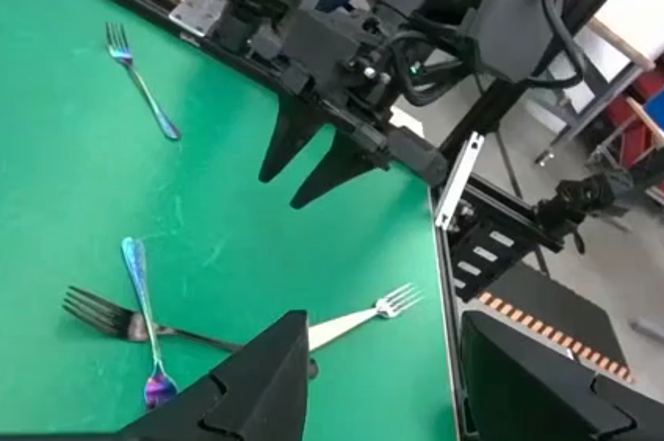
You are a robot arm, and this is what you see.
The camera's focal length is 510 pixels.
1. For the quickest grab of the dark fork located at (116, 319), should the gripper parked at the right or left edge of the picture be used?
Left.
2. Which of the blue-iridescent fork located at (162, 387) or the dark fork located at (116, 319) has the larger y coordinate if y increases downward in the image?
The blue-iridescent fork.
